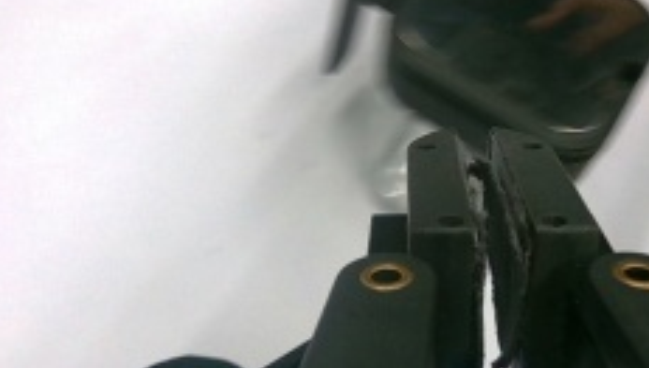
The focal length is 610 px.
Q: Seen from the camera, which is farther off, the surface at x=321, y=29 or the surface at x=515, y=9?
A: The surface at x=321, y=29.
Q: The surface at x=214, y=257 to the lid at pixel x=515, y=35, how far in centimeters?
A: ~13.1 centimetres.
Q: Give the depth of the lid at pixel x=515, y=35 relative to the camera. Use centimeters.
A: ~17.3 centimetres.
